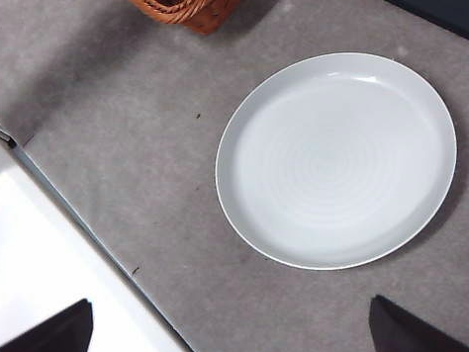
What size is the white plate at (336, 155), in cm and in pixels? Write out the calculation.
Real size ≈ 18.3 cm
Opposite edges: (217, 161), (454, 161)
Size in pixels = 454 − 217 = 237 px
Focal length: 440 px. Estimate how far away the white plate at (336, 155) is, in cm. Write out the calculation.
Depth = focal length × real size ÷ size in pixels = 440 × 18.3 ÷ 237 = 34.0 cm
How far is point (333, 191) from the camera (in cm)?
35.4
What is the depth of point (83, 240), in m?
0.434
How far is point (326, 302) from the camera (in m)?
0.331
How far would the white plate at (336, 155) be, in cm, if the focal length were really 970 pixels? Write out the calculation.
Depth = focal length × real size ÷ size in pixels = 970 × 18.3 ÷ 237 = 74.9 cm
